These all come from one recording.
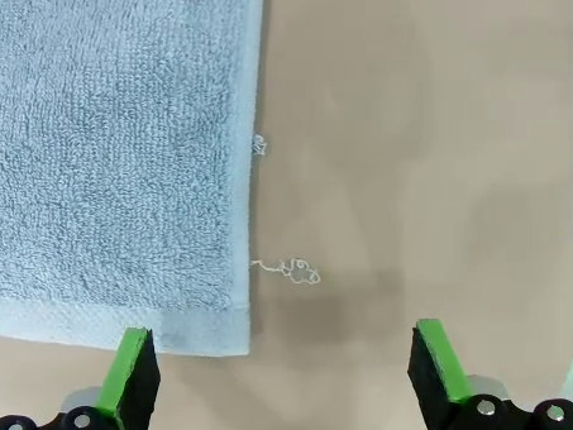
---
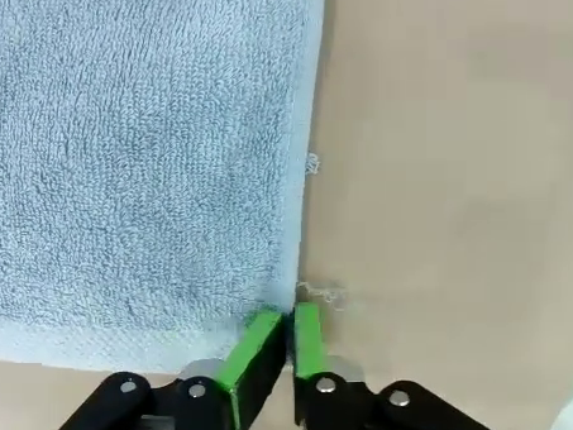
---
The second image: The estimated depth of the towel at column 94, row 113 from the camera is 12.7 centimeters.
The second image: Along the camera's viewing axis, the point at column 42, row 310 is 14.4 centimeters out.
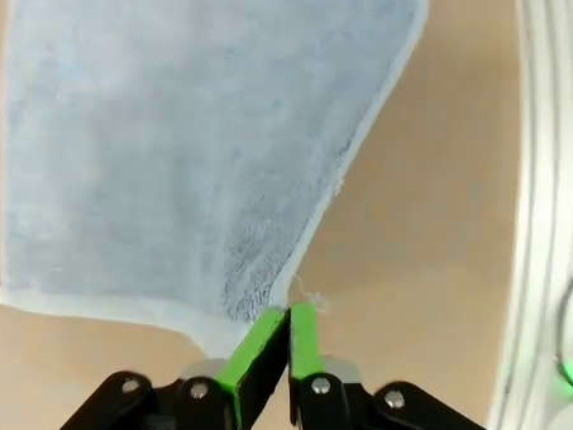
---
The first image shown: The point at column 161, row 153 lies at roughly 13.9 centimeters from the camera.
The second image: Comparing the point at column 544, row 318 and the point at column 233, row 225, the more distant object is the point at column 544, row 318.
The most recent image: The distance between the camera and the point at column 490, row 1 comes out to 28.7 centimeters.
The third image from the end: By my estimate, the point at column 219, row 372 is 16.5 centimeters from the camera.
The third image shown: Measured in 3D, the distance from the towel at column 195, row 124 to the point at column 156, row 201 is 6.1 centimeters.
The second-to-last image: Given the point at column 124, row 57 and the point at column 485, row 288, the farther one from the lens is the point at column 485, row 288.
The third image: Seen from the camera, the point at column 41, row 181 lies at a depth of 31.8 centimeters.
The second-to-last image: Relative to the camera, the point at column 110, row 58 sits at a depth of 12.3 centimeters.
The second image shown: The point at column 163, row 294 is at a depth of 14.6 centimeters.
